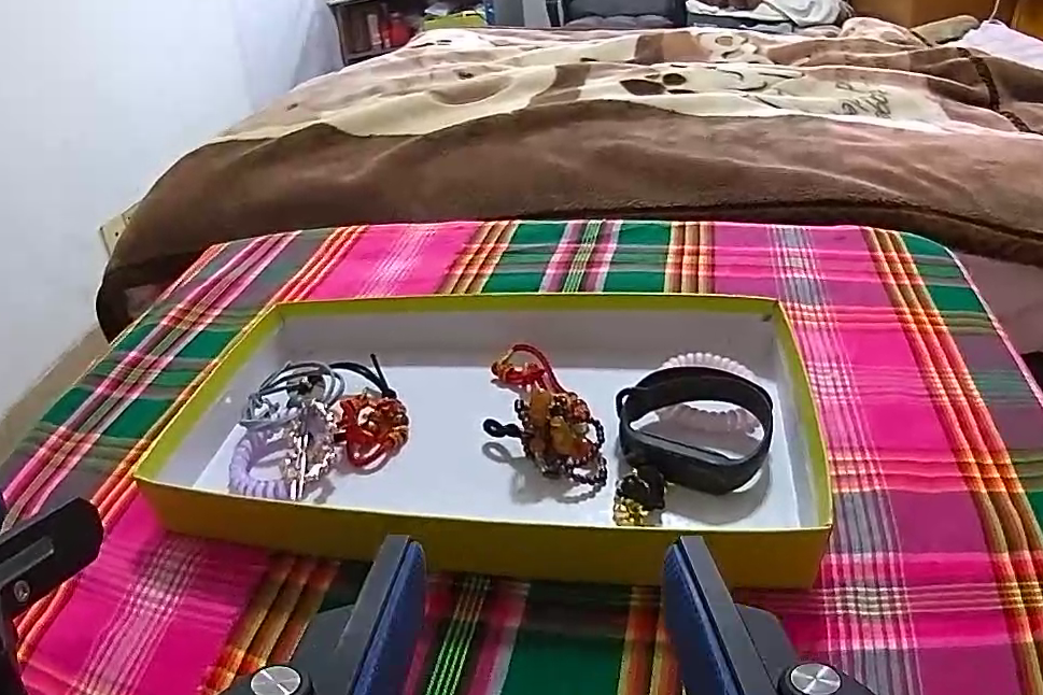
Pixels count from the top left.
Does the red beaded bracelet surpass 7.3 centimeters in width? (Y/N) N
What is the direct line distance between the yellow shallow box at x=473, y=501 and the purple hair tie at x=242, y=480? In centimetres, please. 10.8
